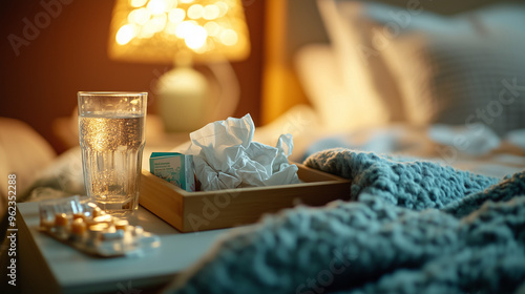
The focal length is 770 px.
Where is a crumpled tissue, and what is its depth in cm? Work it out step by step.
Location: (239, 156)
Edges: (189, 147), (297, 168)
Apparent size = √((297 - 189)² + (168 - 147)²) = 110 px
Real size ≈ 12.3 cm
Distance = focal length · real size / apparent size = 770 · 12.3 / 110 = 86.1 cm
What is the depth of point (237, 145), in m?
0.860
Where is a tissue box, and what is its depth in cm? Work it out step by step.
Location: (235, 200)
Edges: (143, 206), (349, 189)
Apparent size = √((349 - 143)² + (206 - 189)²) = 207 px
Real size ≈ 21.5 cm
Distance = focal length · real size / apparent size = 770 · 21.5 / 207 = 80.0 cm
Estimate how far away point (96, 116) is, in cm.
83.0
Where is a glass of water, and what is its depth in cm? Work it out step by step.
Location: (112, 147)
Edges: (110, 92), (116, 214)
Apparent size = √((116 - 110)² + (214 - 92)²) = 122 px
Real size ≈ 13.3 cm
Distance = focal length · real size / apparent size = 770 · 13.3 / 122 = 83.9 cm
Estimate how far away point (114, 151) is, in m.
0.835
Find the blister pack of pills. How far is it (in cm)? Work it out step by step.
Location: (93, 229)
Edges: (40, 211), (154, 249)
Apparent size = √((154 - 40)² + (249 - 211)²) = 120 px
Real size ≈ 11.4 cm
Distance = focal length · real size / apparent size = 770 · 11.4 / 120 = 73.2 cm
